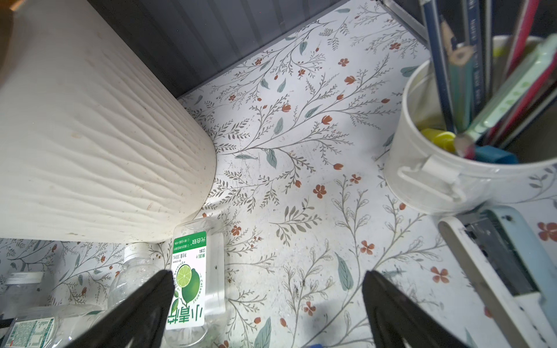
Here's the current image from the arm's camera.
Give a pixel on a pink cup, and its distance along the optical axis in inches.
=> The camera can't see the pink cup from here.
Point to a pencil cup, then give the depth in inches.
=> <437, 168>, 5in
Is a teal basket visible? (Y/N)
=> N
